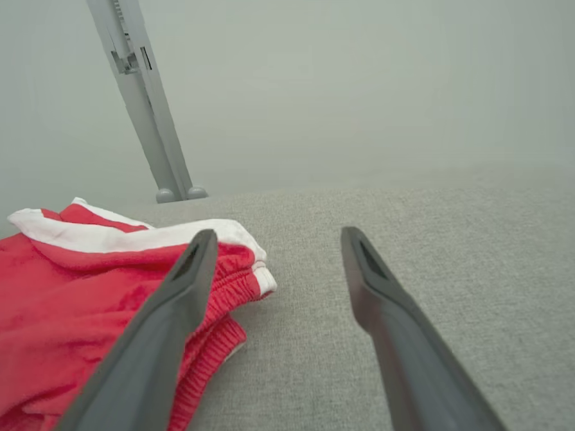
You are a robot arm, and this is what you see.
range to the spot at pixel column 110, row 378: 6cm
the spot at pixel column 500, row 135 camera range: 60cm
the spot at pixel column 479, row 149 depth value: 61cm
